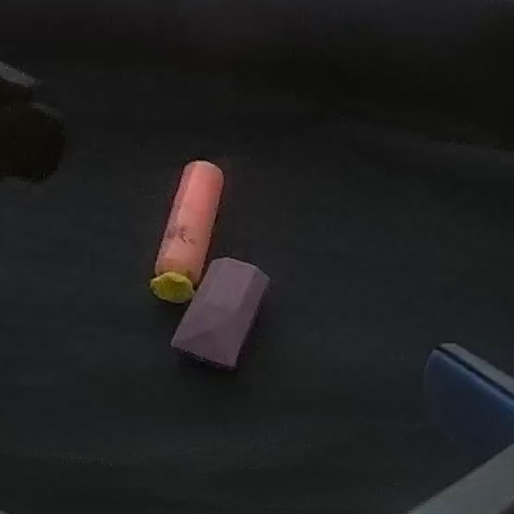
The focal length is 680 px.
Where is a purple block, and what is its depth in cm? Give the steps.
Position in the image: (214, 326)
Endpoints: (193, 299), (253, 323)
Size in the image = sqrt((253 - 193)^2 + (323 - 299)^2) = 65 px
True size ≈ 2.2 cm
Distance from the camera = focal length * true size / size in the image = 680 * 2.2 / 65 = 23.0 cm
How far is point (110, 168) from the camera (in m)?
0.286
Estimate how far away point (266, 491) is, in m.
0.190
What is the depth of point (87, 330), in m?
0.232
